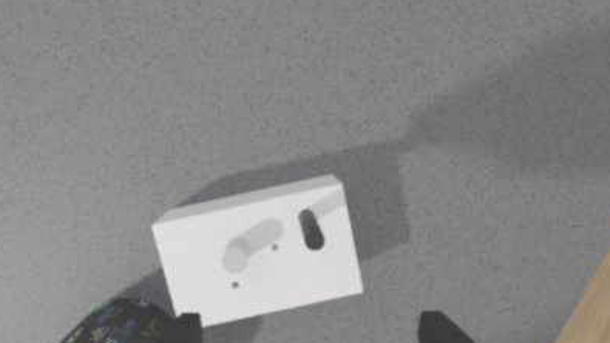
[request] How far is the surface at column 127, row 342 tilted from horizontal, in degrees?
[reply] 90°
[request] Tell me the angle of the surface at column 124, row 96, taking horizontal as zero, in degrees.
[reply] 0°
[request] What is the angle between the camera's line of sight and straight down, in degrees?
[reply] 7°
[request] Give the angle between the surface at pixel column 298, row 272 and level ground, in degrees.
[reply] 0°
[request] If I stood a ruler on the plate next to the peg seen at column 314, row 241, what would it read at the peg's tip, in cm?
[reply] 5 centimeters
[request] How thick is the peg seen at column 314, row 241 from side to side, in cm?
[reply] 1 centimeter
